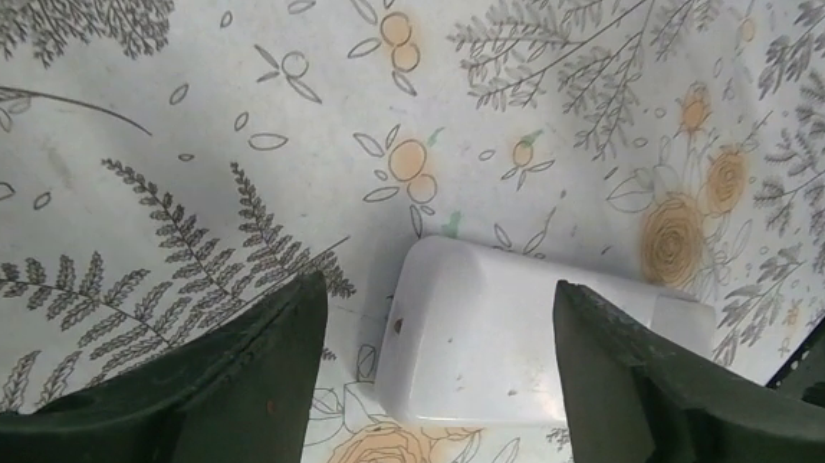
What's the depth to the floral cloth @ <207, 78> (mm)?
=> 148 millimetres
Lateral shift needed to align the end effector with the floral cloth @ <207, 78> (mm)?
=> 56 millimetres to the left
